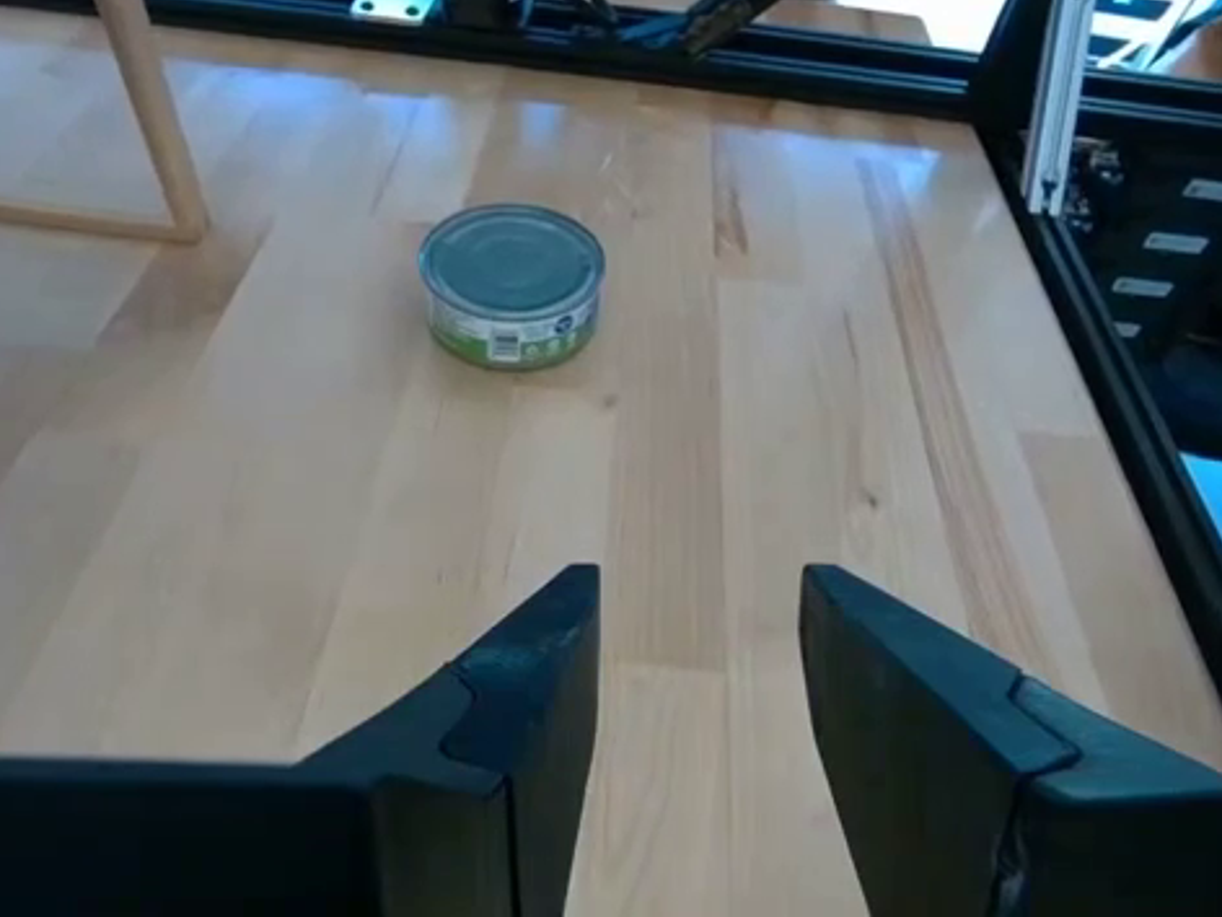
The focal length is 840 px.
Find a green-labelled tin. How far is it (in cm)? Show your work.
Position in the image: (511, 260)
Edge pixels: (428, 287), (599, 287)
Apparent size = 599 - 428 = 171 px
Physical size ≈ 7.5 cm
Depth = focal length · physical size / apparent size = 840 · 7.5 / 171 = 36.8 cm
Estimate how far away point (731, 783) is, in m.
0.27
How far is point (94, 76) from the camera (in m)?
0.50
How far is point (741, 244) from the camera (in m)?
0.46
